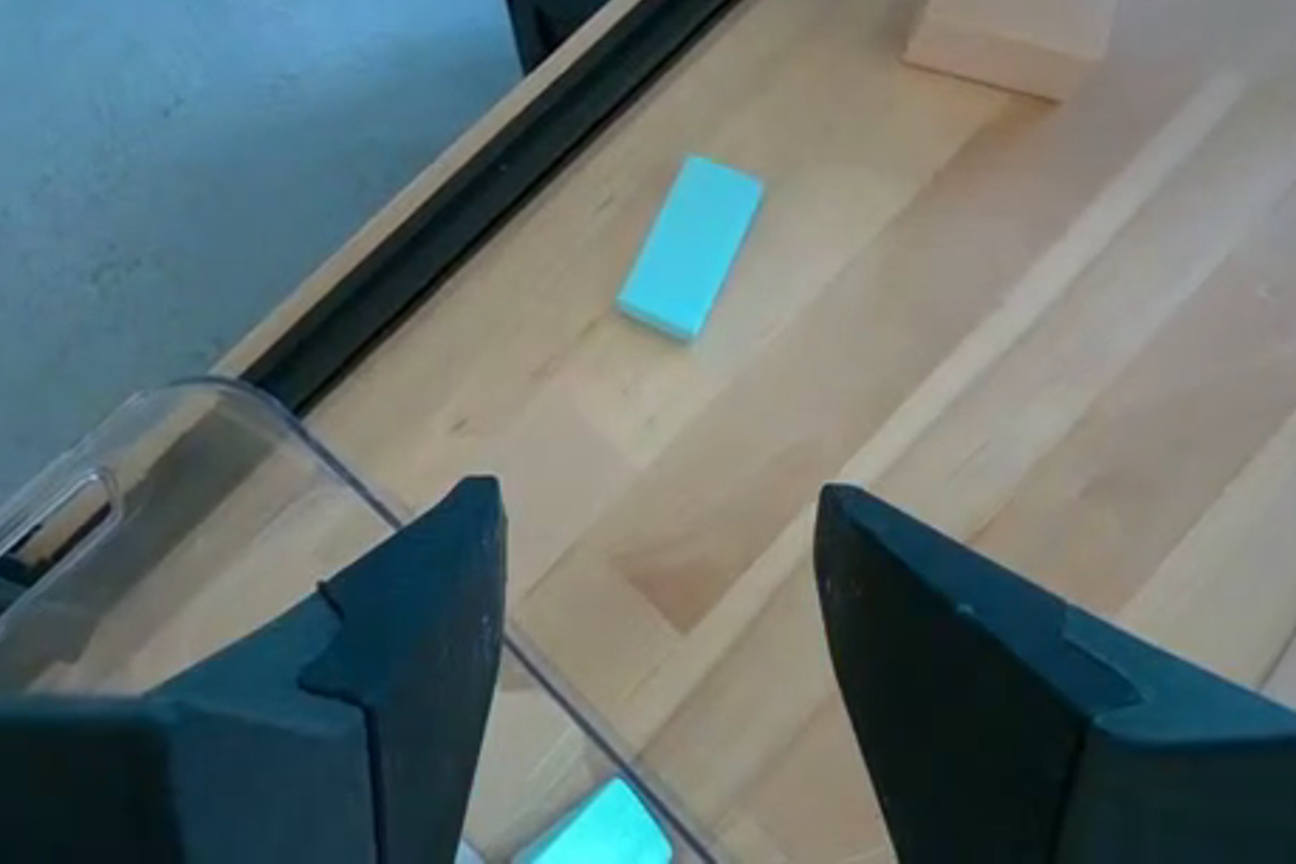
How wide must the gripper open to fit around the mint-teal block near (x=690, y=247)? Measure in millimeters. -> 33 millimeters
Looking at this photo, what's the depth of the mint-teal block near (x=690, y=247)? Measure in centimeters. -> 32.1 centimeters
